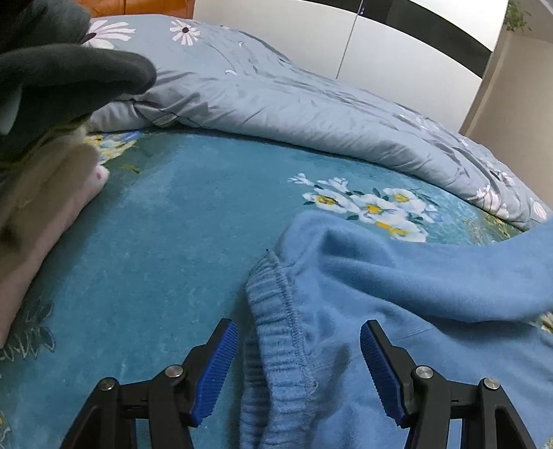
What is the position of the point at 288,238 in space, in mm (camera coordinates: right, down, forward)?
(8, 10, 173)

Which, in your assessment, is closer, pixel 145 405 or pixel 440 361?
pixel 145 405

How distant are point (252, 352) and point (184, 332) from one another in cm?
4.9

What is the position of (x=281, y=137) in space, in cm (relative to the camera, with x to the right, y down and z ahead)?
(0.6, -14.4, 38.6)

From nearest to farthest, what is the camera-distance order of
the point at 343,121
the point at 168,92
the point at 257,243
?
the point at 257,243 → the point at 168,92 → the point at 343,121

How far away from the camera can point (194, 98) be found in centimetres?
36.0

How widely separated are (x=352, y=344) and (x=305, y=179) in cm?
23.6

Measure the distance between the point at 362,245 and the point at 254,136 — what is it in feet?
0.97

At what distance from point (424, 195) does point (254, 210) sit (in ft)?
0.99

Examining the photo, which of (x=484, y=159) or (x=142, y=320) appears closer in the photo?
(x=142, y=320)

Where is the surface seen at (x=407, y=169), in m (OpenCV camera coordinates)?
(0.242, -0.111, 0.406)

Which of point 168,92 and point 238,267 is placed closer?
point 238,267

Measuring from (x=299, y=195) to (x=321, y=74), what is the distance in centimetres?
152.5

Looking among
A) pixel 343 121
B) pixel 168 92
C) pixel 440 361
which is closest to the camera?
pixel 440 361

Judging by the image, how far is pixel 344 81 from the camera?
4.701ft

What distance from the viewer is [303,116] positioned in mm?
397

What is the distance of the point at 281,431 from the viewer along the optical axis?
9.2cm

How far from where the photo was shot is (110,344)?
0.12 metres

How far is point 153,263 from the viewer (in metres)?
0.18

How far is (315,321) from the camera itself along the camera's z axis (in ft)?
0.47

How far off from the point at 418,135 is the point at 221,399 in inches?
27.08

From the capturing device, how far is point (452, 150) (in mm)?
491

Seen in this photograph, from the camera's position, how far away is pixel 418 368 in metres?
0.06
